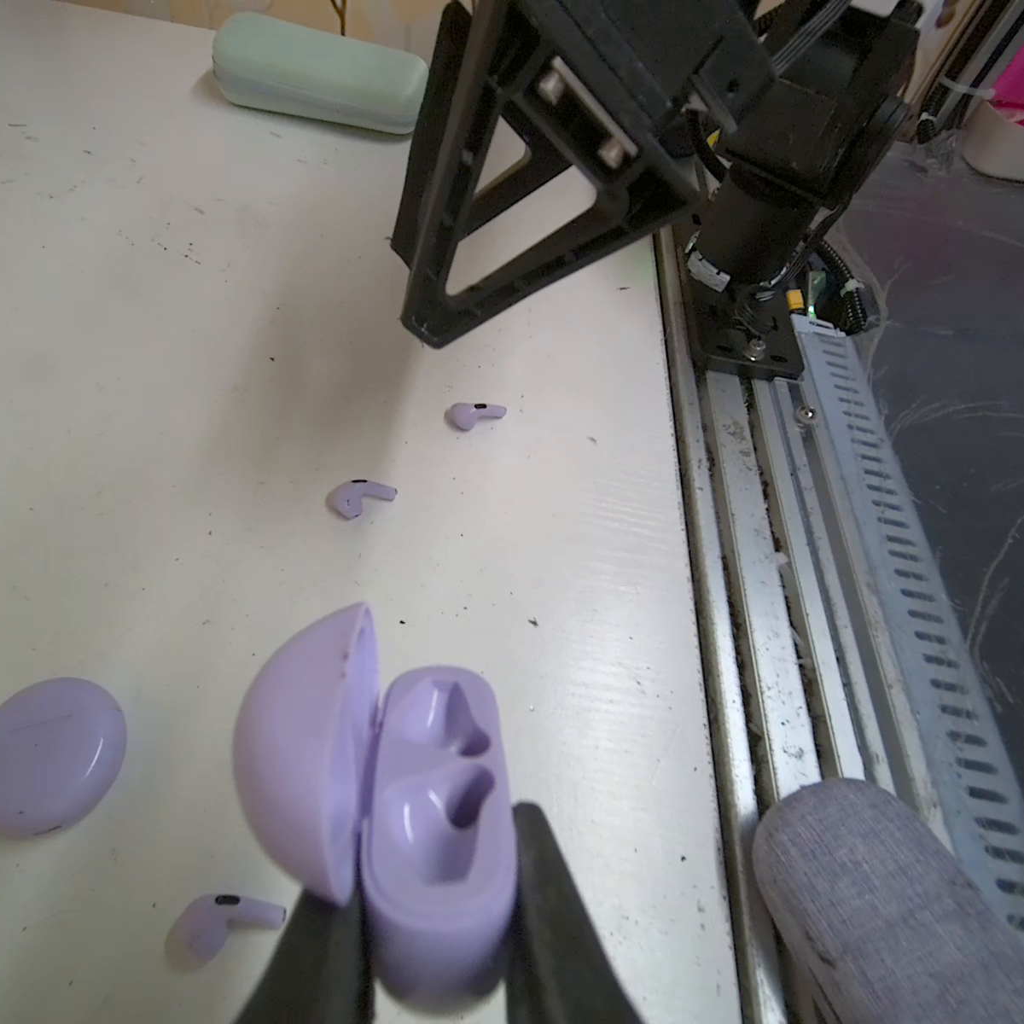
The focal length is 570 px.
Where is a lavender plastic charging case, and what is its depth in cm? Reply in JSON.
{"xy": [371, 794], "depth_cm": 7.9}
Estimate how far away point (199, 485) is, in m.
0.287
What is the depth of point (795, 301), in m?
0.426
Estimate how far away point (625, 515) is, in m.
0.305
